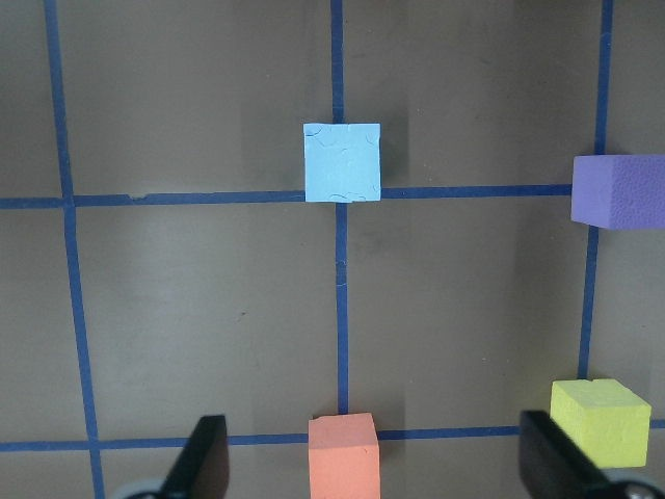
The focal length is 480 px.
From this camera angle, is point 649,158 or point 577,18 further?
point 577,18

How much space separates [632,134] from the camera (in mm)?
438

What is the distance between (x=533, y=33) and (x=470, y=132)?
99mm

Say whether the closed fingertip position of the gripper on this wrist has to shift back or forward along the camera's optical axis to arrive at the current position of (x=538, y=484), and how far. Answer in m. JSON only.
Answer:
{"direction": "back", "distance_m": 0.028}

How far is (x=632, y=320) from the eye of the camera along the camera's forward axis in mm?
468

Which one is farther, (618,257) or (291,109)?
(618,257)

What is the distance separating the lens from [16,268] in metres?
0.442

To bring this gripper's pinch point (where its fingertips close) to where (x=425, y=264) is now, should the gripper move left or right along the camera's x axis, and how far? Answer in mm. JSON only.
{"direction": "right", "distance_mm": 73}

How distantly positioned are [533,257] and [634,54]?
7.84 inches

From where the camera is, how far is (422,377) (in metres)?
0.471

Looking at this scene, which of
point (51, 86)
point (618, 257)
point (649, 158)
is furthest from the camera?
point (618, 257)

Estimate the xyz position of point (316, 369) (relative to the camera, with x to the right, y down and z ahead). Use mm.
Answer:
(-18, 116, 466)

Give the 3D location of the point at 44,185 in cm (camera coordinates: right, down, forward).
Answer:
(-25.9, -5.7, 43.0)

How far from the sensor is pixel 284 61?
41.9cm

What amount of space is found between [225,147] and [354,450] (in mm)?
288

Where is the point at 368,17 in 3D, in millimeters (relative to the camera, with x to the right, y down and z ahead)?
(29, -200, 415)

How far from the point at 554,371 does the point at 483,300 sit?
104 millimetres

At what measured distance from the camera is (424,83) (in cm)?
42.5

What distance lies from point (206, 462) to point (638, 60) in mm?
484

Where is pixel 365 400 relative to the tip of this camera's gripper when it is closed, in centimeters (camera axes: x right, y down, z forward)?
(1.8, 9.0, 31.3)

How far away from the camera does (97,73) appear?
1.364 ft

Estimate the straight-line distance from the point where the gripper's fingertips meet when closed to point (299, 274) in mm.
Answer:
296

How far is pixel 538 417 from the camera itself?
137 millimetres

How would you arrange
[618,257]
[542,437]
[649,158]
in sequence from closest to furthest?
[542,437] < [649,158] < [618,257]

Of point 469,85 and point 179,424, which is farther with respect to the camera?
point 179,424

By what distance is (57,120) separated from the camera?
1.382ft

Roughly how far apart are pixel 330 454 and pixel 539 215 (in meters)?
0.286
